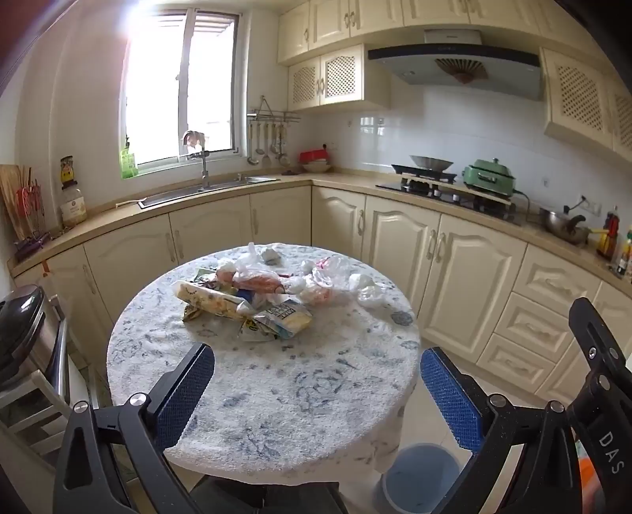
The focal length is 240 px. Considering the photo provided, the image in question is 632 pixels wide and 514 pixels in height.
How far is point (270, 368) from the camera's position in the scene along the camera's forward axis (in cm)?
29.8

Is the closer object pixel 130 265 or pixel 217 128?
pixel 130 265

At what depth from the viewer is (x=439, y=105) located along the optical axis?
3.686 ft

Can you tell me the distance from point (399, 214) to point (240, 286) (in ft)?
2.930

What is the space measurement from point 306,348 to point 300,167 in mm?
1874

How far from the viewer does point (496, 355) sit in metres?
0.884

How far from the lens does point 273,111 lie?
5.109ft

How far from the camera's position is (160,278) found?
49.5 centimetres

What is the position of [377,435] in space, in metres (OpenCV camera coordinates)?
(0.070, 0.181, 0.230)

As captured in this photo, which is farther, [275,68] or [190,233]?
[275,68]

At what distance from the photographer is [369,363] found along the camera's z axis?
1.003 ft

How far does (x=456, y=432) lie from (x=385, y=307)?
35.7 cm

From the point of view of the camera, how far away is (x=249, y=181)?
1486 mm

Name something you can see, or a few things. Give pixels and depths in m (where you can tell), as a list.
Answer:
- steel pedal bin (24, 332)
- blue-grey bin (419, 479)
- round table (277, 392): 0.265 m
- sink (205, 190)

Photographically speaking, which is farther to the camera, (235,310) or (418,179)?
(418,179)

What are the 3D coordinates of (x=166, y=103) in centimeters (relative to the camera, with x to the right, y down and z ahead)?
(-99.4, -114.6, 108.5)

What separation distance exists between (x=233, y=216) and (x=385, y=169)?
1141 millimetres

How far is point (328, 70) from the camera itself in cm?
123.9
